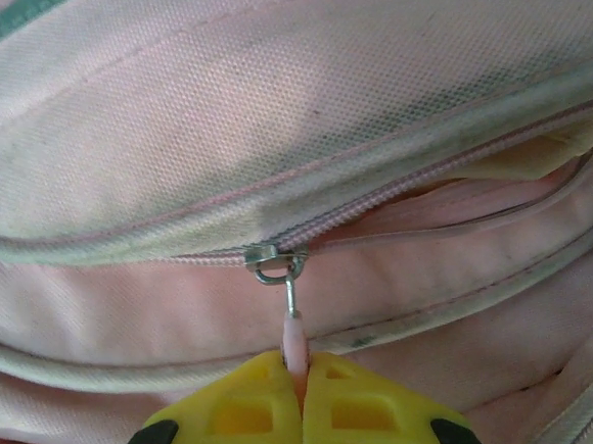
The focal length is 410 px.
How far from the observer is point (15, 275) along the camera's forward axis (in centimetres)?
10.1

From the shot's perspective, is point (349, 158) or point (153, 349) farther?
point (153, 349)

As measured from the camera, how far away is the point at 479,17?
7.7 cm

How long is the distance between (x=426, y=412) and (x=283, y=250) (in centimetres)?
4.0

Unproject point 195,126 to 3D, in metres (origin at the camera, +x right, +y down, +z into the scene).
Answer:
(-0.019, -0.018, 0.077)

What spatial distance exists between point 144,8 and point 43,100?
0.096ft

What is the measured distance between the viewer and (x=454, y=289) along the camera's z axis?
10.9cm

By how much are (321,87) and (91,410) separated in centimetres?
10.0

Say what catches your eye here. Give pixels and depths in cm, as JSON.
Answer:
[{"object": "metal slider", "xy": [275, 257], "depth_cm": 8.4}]

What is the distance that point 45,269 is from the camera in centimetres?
9.9

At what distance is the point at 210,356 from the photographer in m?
0.105

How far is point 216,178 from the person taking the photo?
0.076 metres

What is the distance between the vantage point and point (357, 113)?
7.4 centimetres

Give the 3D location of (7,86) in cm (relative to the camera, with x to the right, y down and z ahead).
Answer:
(-6.3, -3.0, 8.7)

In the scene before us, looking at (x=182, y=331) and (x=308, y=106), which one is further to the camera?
(x=182, y=331)

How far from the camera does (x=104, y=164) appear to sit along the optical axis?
3.17 inches

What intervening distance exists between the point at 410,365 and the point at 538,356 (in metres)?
0.038

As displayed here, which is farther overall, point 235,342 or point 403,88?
point 235,342
